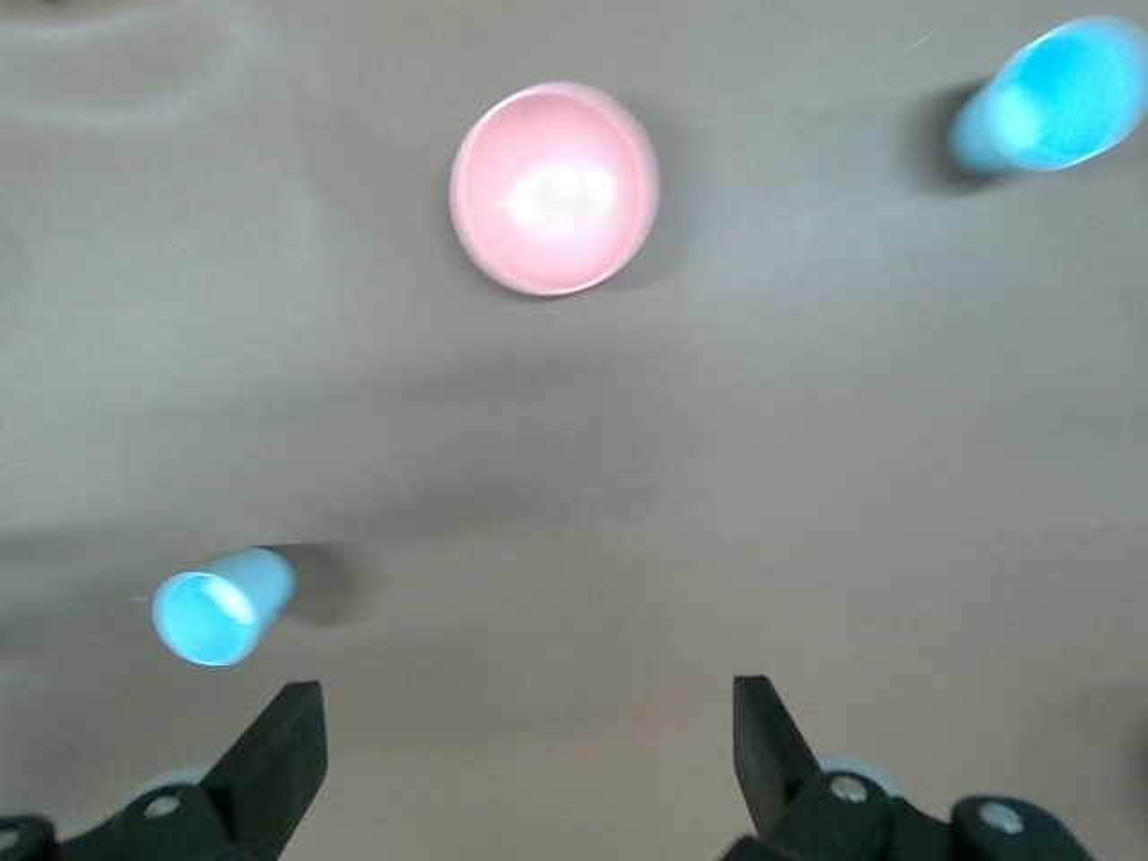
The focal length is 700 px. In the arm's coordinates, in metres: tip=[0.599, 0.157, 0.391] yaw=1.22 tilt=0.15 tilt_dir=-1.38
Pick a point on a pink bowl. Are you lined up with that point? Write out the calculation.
Pink bowl: at (556, 171)
Where the gripper would land: (622, 414)
Gap right in the picture ≈ -0.046 m
Gap up in the picture ≈ 0.181 m
Picture right, in the arm's axes = (cos(yaw), sin(yaw)) = (cos(1.22), sin(1.22)) = (0.344, 0.939)
Picture up, in the arm's axes = (-sin(yaw), cos(yaw)) = (-0.939, 0.344)
Move = gap right × picture right + gap up × picture up = -0.046 × (0.344, 0.939) + 0.181 × (-0.939, 0.344) = (-0.186, 0.019) m
Target = tip + move = (0.599, 0.157) + (-0.186, 0.019) = (0.413, 0.176) m
Distance to move = √((-0.186)² + 0.019²) = 0.187 m
Lined up (within 0.02 m)? 0.187 ≥ 0.02, so no
